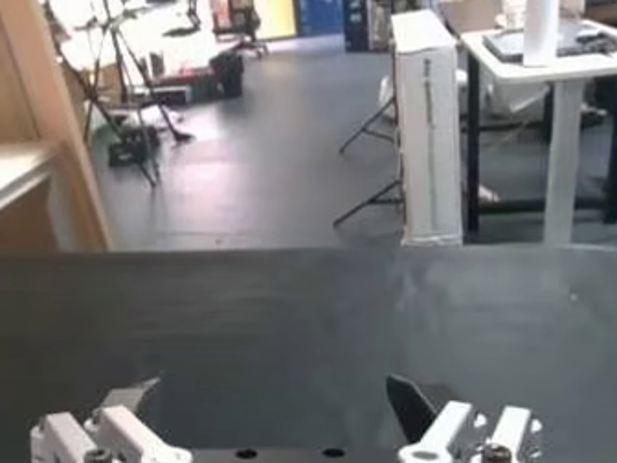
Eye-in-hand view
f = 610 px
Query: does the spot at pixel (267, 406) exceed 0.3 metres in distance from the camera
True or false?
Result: true
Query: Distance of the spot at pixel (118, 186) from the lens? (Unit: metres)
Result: 3.52 metres
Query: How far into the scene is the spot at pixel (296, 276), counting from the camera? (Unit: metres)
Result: 0.64 metres
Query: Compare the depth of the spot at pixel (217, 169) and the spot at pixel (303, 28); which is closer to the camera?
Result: the spot at pixel (217, 169)
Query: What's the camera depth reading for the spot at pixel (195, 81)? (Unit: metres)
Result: 5.22 metres
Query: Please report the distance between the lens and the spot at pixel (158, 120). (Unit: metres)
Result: 4.62 metres
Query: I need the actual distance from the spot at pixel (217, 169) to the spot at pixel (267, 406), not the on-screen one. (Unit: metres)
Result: 3.19 metres
